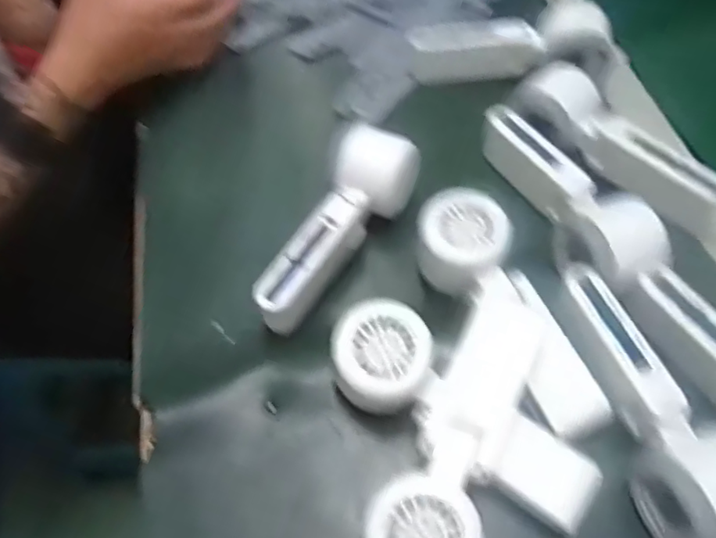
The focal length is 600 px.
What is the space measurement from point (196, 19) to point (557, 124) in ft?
1.022

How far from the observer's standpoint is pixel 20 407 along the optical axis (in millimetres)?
973

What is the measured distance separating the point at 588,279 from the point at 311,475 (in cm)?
21.0

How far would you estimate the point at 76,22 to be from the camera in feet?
1.495

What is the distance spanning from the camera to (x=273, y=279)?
38.6 cm

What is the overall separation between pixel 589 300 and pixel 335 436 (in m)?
0.178

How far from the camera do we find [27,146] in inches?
18.98

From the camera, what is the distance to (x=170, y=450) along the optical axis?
0.367 meters

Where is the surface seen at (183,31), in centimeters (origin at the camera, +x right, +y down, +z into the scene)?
(-14.9, -20.2, 50.6)

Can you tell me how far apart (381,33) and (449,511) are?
1.484 ft

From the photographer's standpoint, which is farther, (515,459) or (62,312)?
(62,312)

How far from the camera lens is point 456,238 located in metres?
0.388

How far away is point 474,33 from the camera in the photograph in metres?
0.512

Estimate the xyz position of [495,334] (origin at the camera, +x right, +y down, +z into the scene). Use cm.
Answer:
(7.7, 3.7, 33.4)

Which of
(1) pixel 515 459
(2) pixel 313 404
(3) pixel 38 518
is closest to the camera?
(1) pixel 515 459

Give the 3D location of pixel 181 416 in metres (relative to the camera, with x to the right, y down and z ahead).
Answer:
(-0.111, 0.093, 0.376)

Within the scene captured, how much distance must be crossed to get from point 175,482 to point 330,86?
13.94 inches

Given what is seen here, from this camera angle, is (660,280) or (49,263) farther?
(49,263)

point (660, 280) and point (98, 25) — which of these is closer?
point (660, 280)

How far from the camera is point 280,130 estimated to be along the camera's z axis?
50.8 cm

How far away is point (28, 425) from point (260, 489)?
79.2 cm

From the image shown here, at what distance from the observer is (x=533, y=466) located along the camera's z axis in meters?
0.340

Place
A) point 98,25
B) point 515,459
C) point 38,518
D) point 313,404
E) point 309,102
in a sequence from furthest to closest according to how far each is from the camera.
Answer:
point 38,518 → point 309,102 → point 98,25 → point 313,404 → point 515,459
